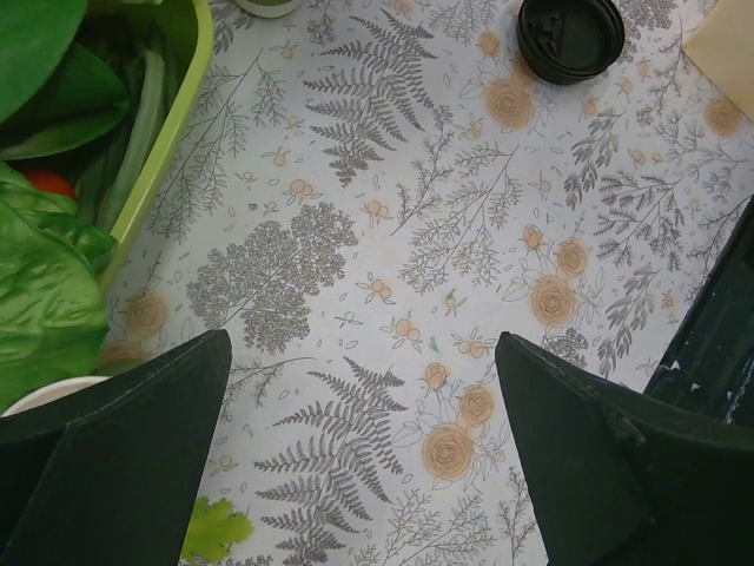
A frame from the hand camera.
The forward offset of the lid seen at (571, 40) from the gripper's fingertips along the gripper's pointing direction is thirty-four centimetres.
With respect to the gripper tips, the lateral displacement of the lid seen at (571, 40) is eighteen centimetres to the right.
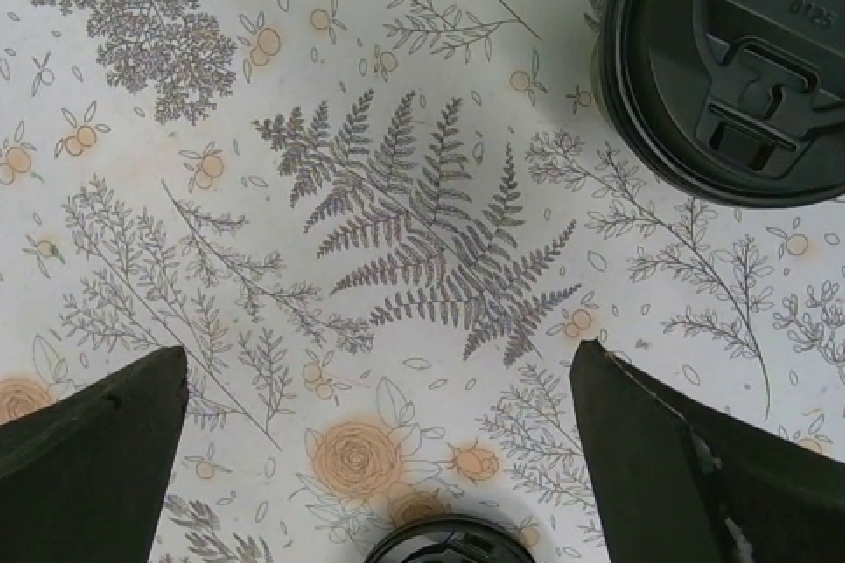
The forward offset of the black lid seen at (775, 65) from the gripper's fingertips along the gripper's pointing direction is seven centimetres.
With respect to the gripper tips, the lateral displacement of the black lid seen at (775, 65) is ten centimetres to the right.
